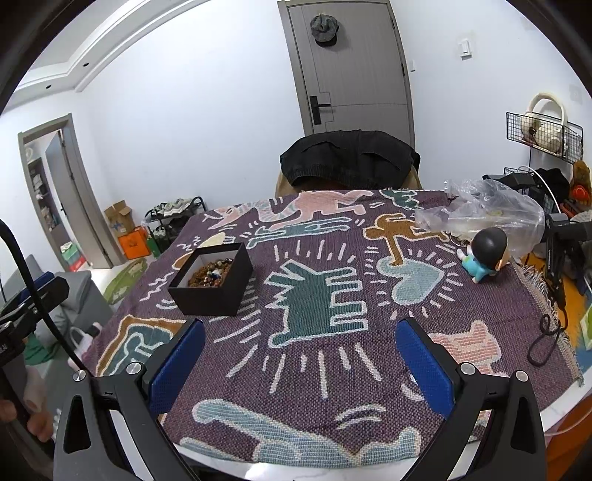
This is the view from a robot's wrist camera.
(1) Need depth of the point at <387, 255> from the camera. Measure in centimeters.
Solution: 37.5
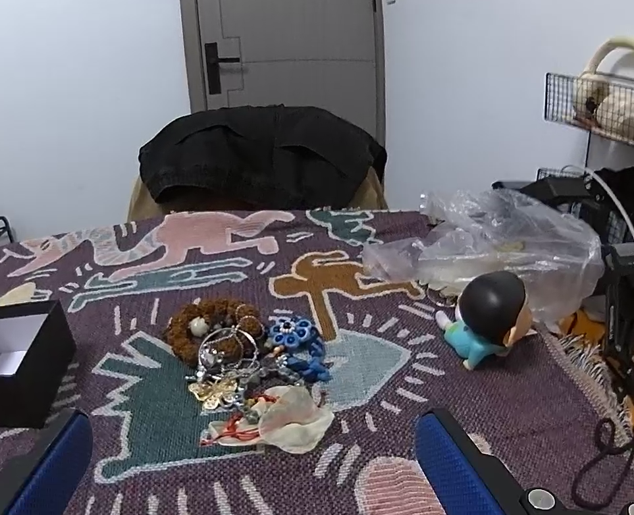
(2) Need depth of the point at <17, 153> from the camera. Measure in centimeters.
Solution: 148.1
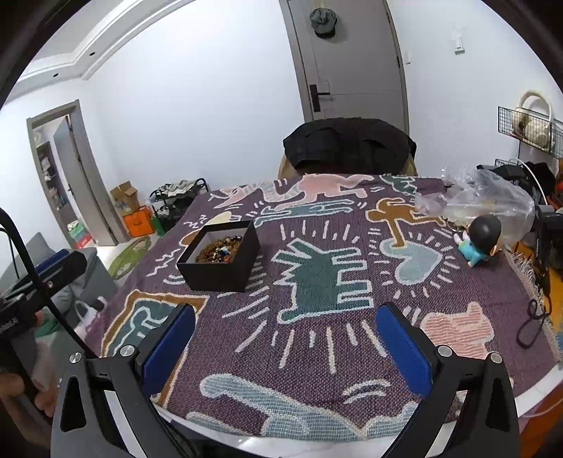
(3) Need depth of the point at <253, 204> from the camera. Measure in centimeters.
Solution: 57.6
